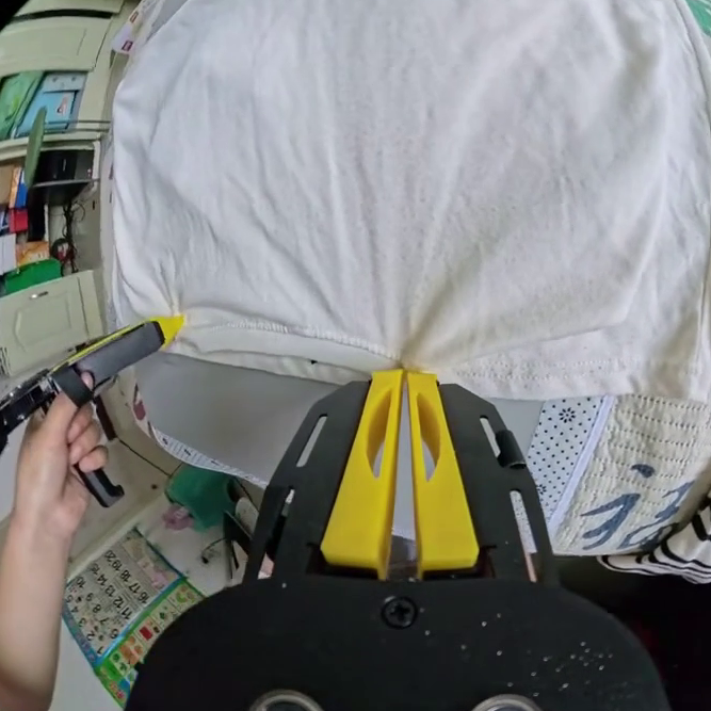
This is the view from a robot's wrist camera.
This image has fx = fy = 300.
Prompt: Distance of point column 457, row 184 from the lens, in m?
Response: About 0.121m

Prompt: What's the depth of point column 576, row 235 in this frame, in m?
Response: About 0.103m

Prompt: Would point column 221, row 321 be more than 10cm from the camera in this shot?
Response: Yep

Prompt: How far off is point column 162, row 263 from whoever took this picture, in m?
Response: About 0.227m

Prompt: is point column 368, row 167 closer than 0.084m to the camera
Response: Nope

